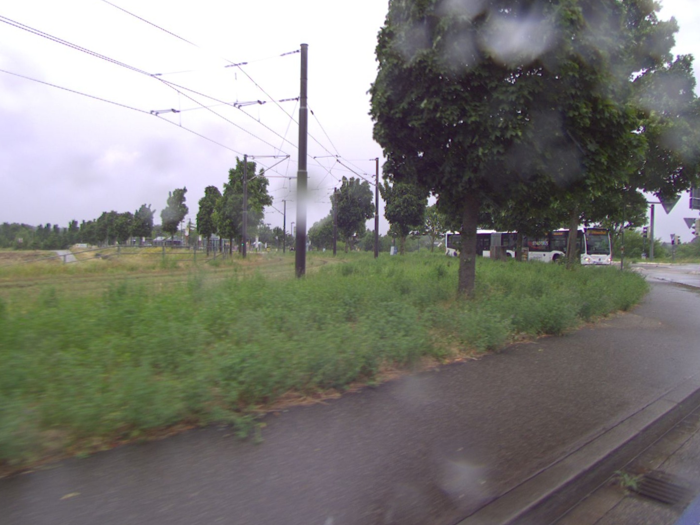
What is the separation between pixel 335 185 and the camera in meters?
50.4

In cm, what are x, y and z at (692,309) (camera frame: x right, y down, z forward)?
(689, 90, 1035)

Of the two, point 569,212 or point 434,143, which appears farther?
point 569,212

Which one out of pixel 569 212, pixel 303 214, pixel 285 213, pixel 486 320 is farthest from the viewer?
pixel 285 213

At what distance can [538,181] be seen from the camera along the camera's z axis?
811 centimetres

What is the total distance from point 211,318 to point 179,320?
0.68m

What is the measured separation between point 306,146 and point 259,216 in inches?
995

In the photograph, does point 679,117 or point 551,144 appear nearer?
point 551,144

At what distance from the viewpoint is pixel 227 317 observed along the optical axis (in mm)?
6311

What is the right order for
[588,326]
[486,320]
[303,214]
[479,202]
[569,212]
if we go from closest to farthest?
[486,320] < [588,326] < [479,202] < [303,214] < [569,212]

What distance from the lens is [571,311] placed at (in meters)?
7.11

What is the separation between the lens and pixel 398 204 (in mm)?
47071

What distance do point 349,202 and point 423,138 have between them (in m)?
47.7

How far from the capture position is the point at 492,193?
858 cm

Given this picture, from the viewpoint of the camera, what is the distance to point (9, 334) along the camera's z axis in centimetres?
483

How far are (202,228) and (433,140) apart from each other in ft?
170

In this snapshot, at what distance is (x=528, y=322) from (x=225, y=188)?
3636cm

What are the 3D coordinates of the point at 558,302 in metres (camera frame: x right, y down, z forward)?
(2.95, 0.55, 7.18)

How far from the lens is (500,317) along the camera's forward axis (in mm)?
6701

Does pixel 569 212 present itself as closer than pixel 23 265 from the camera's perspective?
No

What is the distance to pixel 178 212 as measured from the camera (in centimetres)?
7071

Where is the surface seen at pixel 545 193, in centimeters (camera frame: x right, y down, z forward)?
(360, -123, 926)

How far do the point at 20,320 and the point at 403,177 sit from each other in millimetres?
6841
